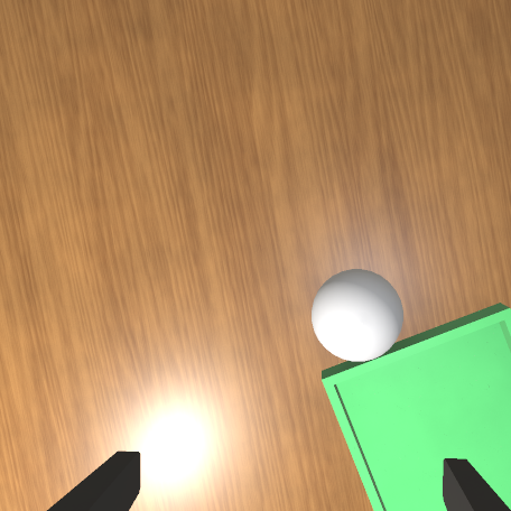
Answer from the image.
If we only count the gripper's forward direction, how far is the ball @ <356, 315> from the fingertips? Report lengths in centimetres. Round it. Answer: 20 centimetres
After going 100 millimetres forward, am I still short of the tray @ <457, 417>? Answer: yes
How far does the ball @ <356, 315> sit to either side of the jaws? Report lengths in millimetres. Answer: right: 32 millimetres
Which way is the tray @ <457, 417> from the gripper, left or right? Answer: right
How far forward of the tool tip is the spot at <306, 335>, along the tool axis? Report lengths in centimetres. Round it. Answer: 26 centimetres
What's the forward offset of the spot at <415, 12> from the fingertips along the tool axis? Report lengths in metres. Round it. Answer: 0.26 metres
